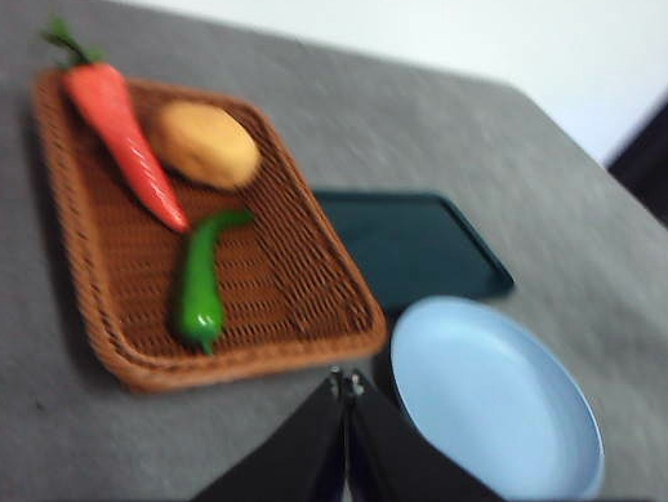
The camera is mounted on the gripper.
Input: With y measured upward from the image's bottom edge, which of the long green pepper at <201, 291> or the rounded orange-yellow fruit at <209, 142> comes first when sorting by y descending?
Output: the rounded orange-yellow fruit
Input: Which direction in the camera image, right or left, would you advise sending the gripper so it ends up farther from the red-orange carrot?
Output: right
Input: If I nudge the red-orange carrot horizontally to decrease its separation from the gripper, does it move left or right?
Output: right
